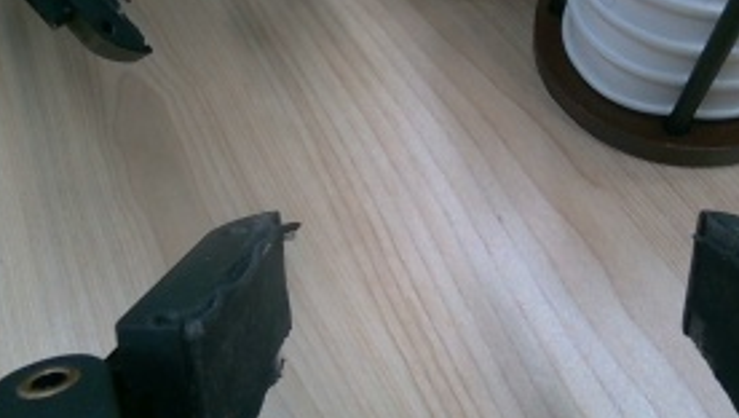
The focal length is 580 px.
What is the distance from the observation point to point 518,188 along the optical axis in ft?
0.626

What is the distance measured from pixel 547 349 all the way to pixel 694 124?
3.40 inches

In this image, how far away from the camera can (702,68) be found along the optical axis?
148mm

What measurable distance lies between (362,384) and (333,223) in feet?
0.181

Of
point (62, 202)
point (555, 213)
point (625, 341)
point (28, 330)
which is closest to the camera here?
point (625, 341)

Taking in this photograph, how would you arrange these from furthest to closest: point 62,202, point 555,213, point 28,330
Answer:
point 62,202 > point 28,330 > point 555,213

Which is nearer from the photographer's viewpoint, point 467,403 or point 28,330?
point 467,403

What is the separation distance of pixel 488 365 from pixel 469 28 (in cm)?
13.2

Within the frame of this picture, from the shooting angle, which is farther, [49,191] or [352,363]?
[49,191]

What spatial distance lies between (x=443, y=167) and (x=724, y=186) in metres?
0.092

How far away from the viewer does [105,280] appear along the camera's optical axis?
209 millimetres

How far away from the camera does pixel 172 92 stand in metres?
0.243

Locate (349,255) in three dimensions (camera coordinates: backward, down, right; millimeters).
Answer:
(-193, 15, -6)

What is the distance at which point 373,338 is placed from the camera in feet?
0.585

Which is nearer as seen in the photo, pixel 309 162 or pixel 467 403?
pixel 467 403

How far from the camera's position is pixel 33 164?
9.50 inches

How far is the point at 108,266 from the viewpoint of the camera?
8.33 inches

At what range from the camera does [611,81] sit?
179mm

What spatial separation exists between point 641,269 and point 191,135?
16.9cm

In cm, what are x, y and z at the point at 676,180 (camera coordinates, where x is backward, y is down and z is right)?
(-18.0, -0.9, 10.0)

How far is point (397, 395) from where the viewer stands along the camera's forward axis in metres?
0.169

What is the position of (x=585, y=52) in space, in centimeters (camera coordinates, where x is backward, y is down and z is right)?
(-18.4, -5.1, 7.1)
